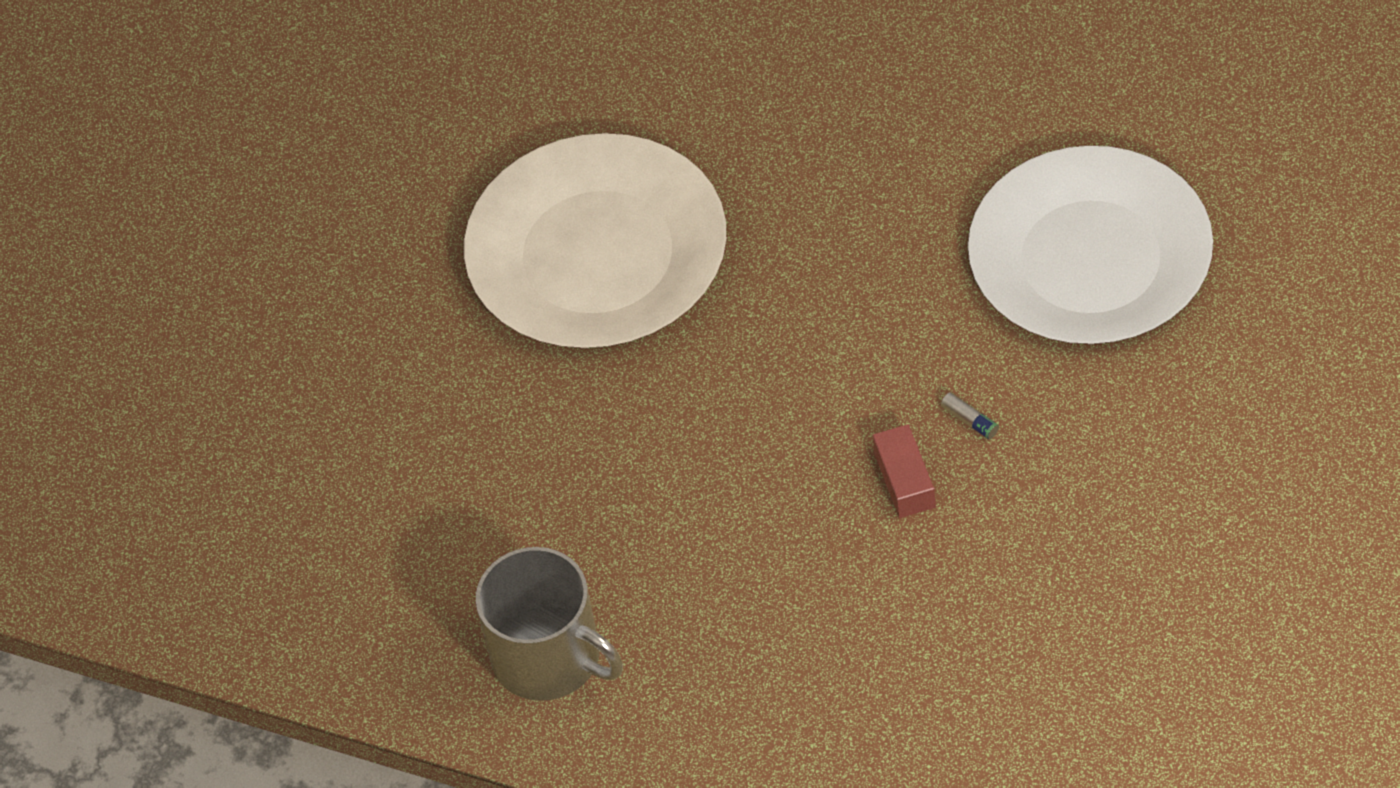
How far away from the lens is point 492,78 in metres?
3.804

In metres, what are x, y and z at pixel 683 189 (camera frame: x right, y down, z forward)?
(-0.014, -0.171, 3.701)

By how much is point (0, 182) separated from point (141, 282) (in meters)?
0.173

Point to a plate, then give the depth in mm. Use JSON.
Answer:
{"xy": [595, 240], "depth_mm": 3693}

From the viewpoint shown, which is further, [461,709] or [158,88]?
[158,88]

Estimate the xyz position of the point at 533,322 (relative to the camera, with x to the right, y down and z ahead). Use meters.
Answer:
(-0.137, -0.059, 3.637)

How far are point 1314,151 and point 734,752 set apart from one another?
73.3 cm

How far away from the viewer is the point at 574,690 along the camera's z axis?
3.454m

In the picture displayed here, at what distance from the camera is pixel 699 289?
143.08 inches

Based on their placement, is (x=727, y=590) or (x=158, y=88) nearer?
(x=727, y=590)

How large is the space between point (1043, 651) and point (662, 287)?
1.539 ft

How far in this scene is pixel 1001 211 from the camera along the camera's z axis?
3657 millimetres

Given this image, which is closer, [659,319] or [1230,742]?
[1230,742]

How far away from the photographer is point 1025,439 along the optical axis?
3548mm

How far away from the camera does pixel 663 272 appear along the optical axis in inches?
144.40

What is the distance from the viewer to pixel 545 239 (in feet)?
12.132

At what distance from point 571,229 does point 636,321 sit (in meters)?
0.119

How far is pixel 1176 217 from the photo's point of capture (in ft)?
11.946
